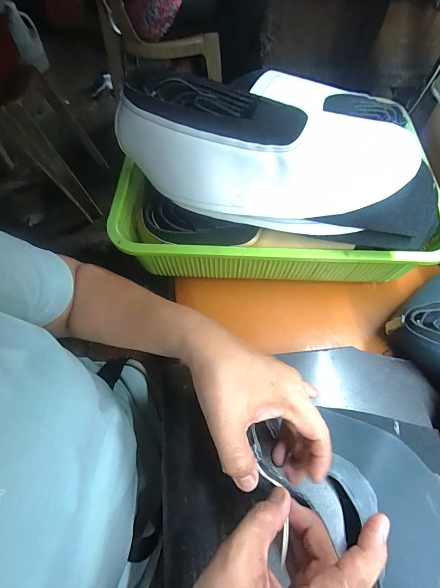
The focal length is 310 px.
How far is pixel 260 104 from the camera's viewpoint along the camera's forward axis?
27.6cm

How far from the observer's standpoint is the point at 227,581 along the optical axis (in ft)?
0.610

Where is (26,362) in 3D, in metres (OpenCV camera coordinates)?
(-0.146, 0.052, 0.232)

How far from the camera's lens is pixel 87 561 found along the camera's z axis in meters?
0.256

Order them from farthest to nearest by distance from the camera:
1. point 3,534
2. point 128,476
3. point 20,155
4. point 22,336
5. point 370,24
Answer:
point 20,155
point 370,24
point 128,476
point 22,336
point 3,534

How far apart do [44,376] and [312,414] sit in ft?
0.681

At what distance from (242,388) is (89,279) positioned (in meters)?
0.216

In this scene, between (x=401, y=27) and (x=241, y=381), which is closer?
(x=241, y=381)

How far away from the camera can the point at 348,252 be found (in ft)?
1.109

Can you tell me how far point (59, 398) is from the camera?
0.791 ft

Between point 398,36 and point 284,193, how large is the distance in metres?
1.014

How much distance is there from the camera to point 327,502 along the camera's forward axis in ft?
0.982

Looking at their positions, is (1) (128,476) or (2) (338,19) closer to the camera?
(1) (128,476)

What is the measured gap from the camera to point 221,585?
0.186 metres

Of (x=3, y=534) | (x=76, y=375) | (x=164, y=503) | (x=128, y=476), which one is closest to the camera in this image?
(x=3, y=534)

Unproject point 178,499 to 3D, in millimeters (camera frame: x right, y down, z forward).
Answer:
(-40, 199, 298)

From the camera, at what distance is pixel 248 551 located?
198mm

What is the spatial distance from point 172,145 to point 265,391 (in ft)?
0.760

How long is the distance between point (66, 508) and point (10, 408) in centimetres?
9.2

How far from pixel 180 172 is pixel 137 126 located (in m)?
0.055

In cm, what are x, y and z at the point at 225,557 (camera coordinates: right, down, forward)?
(0.3, 16.8, 19.6)

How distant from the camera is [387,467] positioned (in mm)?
299

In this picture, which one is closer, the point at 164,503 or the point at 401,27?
the point at 164,503
